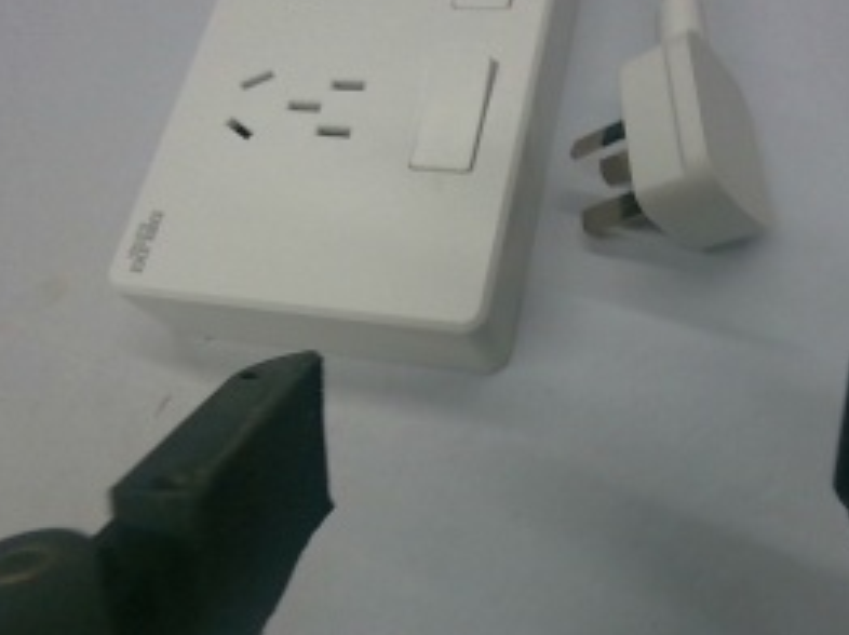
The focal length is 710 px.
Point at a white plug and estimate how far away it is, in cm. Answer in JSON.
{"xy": [688, 163], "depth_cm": 13.1}
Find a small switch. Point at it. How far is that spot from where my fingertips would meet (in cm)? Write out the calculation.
Where the fingertips would meet: at (573, 390), depth ≈ 11.2 cm
Small switch: at (458, 66), depth ≈ 15.7 cm
Ahead = object depth − fingertip depth = 15.7 − 11.2 = 4.5 cm
Right of the fingertips ≈ -2.2 cm
Down from the fingertips ≈ -7.0 cm
Total distance = √(ahead² + right² + down²) = √(4.5² + (-2.2)² + (-7.0)²) = 8.6 cm
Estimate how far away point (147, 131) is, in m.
0.200
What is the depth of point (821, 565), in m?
0.133
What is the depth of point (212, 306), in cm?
15.0
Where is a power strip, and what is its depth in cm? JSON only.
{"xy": [328, 234], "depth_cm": 14.8}
